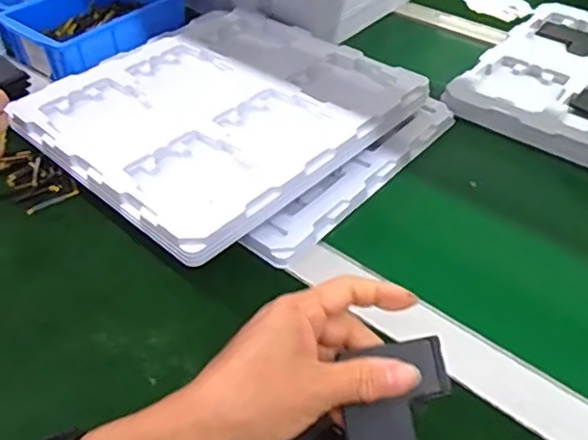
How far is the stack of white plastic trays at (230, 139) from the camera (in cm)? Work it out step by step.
Endpoints: (11, 123), (452, 123)
Actual size ≈ 44.6 cm
Apparent size = 452 - 11 = 441 px
Focal length ≈ 630 px
Distance from the camera = focal length · actual size / apparent size = 630 · 44.6 / 441 = 63.7 cm
